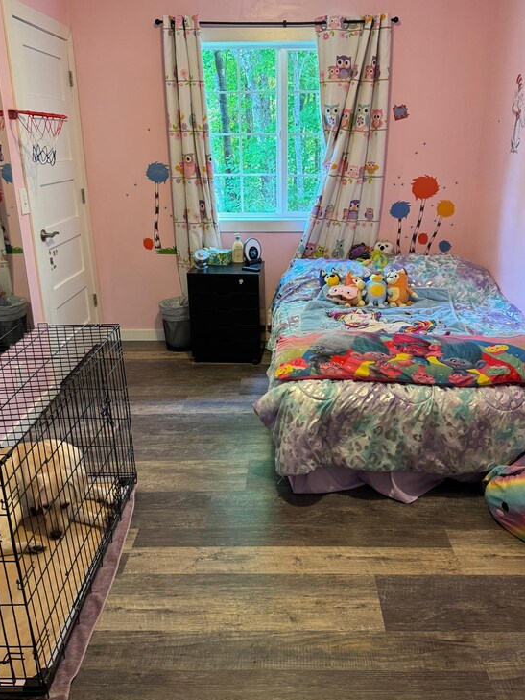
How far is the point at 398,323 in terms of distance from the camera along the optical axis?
3.27m

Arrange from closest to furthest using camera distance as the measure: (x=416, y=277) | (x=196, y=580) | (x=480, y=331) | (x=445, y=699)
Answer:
(x=445, y=699), (x=196, y=580), (x=480, y=331), (x=416, y=277)

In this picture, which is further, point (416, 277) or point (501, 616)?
point (416, 277)

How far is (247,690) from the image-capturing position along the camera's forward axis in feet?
5.83

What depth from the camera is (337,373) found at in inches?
103

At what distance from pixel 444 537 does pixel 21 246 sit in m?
2.61

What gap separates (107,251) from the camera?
4.48 m

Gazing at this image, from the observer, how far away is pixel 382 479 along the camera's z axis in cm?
266

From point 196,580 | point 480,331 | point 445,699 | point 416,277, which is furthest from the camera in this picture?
point 416,277

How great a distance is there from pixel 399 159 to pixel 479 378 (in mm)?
2163

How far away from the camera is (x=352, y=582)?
217 cm

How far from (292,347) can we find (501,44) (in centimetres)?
256

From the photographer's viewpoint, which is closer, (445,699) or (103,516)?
(445,699)

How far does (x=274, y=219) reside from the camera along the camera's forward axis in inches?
172

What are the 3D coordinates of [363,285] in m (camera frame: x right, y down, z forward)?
(0.63, -0.40, 3.66)

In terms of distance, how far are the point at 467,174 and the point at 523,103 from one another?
0.79 meters

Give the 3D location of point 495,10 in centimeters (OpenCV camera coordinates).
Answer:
(154, -225, 380)

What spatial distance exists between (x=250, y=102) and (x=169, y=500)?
114 inches

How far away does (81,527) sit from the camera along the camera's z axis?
2.37 m

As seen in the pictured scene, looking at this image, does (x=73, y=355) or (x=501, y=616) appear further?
(x=73, y=355)

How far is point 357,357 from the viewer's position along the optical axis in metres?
2.70

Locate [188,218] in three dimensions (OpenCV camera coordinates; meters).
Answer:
(-0.53, -0.95, 4.27)

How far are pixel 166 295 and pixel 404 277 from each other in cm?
184
